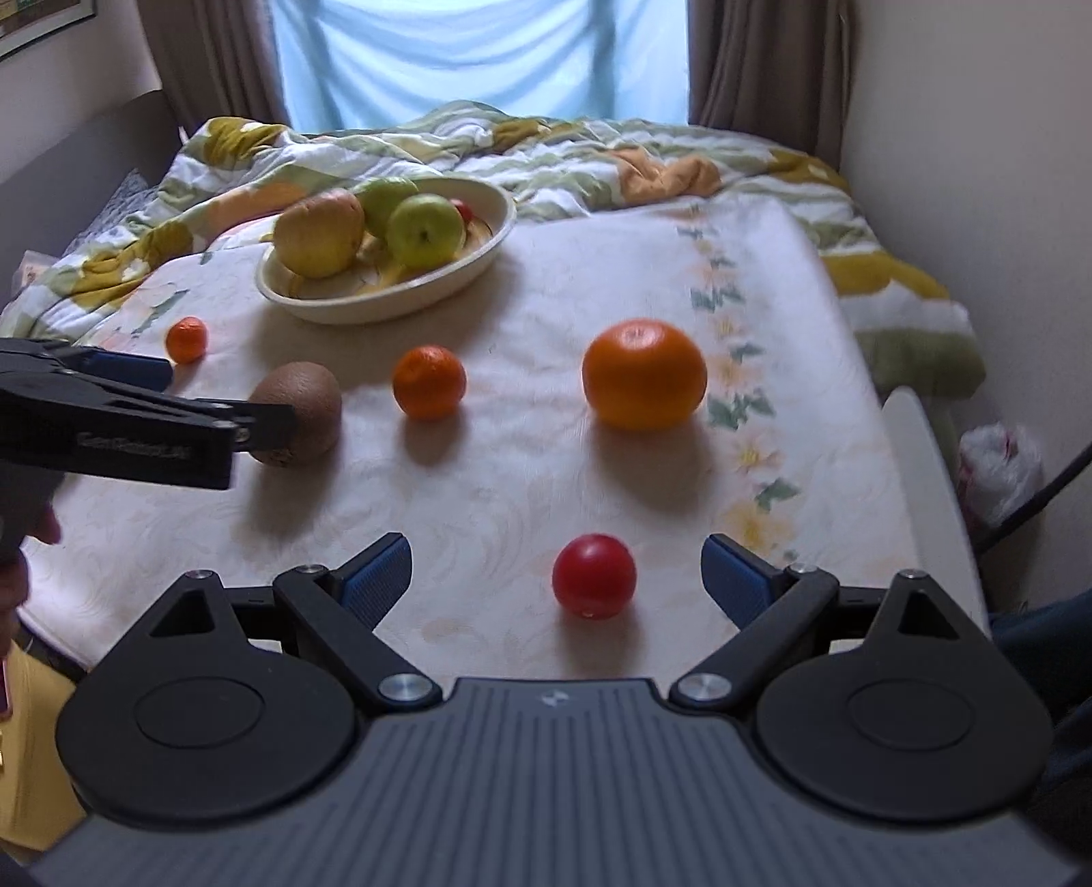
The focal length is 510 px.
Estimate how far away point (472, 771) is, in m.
0.04
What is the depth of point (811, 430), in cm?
23.0
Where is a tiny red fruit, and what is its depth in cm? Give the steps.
Position in the image: (593, 577)
Opposite edges: (551, 576), (636, 576)
Apparent size = 636 - 551 = 85 px
Actual size ≈ 3.0 cm
Depth = focal length × actual size / apparent size = 510 × 3.0 / 85 = 18.0 cm
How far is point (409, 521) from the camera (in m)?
0.21
